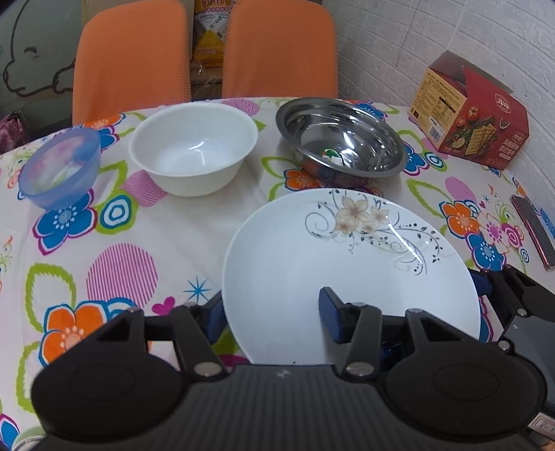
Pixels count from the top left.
real distance the spot at pixel (401, 231) to the spot at pixel (139, 106) = 71.9 cm
the spot at pixel (400, 287) → the white plate @ (347, 263) length = 4.5 cm
depth of the white plate @ (347, 263) = 18.1 cm
the flowered tablecloth @ (113, 242) camera range = 18.4 cm
Distance (the flowered tablecloth @ (113, 242), the spot at pixel (447, 303)) = 26.1 cm
the spot at pixel (475, 190) to the spot at pixel (324, 272) straight line = 32.0 cm
larger camera distance the spot at pixel (475, 190) or the spot at pixel (139, 106) = The spot at pixel (139, 106)
